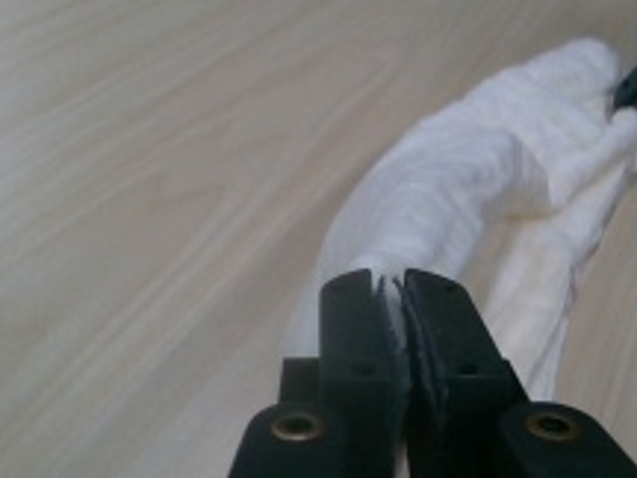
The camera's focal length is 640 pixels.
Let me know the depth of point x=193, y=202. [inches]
~9.1 in
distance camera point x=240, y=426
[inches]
~6.9 in
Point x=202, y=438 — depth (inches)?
~6.8 in
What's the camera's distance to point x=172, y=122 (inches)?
~10.3 in
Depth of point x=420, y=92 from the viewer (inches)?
~11.6 in
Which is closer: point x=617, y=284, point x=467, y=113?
Point x=617, y=284
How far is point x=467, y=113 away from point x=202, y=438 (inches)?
~6.6 in
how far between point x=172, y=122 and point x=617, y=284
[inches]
~7.1 in
